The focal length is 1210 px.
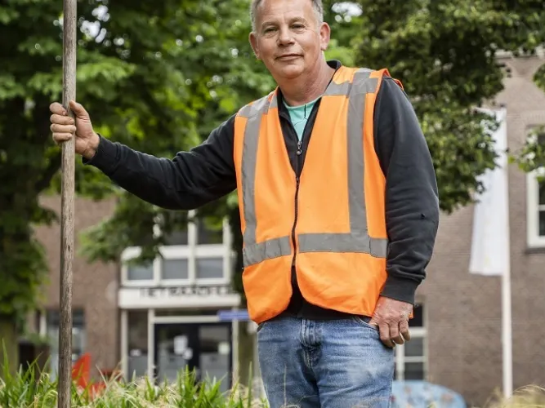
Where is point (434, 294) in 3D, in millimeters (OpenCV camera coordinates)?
(3235, 1823, 24402)

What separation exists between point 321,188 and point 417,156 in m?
0.28

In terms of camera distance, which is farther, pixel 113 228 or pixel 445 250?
pixel 445 250

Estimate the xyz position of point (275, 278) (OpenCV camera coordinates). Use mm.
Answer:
(9, 206, 3351)

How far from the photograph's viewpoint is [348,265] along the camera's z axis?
3285mm

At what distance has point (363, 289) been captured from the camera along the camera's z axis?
10.7 ft

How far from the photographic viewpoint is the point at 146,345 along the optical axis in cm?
2724

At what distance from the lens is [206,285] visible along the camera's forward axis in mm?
26984

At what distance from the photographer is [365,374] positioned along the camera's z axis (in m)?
3.24

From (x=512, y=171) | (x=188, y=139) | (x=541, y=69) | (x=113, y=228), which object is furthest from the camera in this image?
(x=512, y=171)

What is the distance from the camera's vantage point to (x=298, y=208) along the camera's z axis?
3.39m

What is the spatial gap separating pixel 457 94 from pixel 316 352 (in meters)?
8.09

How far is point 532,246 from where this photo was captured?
23673 mm

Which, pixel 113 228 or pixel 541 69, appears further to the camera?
pixel 113 228

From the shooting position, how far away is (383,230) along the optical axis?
10.9 ft

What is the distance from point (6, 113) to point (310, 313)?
1029 centimetres

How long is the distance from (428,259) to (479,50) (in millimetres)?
8035

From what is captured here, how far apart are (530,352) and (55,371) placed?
18.2 metres

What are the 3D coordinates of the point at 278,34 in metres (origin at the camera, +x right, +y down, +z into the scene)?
(0.02, -0.48, 3.46)

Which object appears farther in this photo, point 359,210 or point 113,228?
point 113,228

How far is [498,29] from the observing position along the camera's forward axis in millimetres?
10593

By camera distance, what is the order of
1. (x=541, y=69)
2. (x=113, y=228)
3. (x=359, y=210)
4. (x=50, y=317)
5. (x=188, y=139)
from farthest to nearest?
(x=50, y=317)
(x=113, y=228)
(x=188, y=139)
(x=541, y=69)
(x=359, y=210)

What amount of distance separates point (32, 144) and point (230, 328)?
14.8 metres
